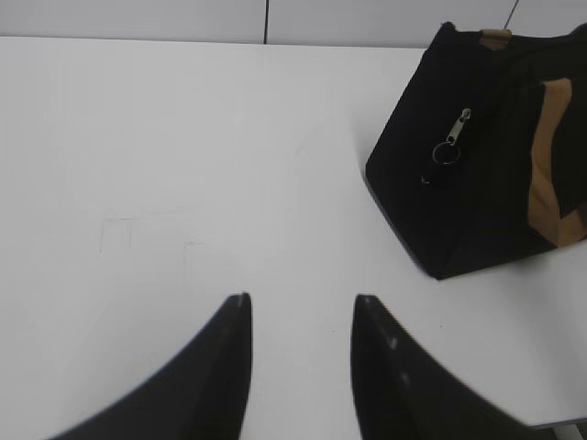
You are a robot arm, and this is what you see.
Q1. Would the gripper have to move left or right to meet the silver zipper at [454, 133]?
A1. From what I can see, right.

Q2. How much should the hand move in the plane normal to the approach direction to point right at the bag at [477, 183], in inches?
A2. Move 5.6 inches to the right and 1.6 inches down.

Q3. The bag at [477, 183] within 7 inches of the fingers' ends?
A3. no

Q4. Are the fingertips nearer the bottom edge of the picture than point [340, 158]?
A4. Yes.

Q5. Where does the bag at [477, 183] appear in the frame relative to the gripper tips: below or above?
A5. The bag at [477, 183] appears above the gripper tips in the frame.

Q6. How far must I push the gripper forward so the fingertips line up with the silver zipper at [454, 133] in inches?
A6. Still 10.7 inches.

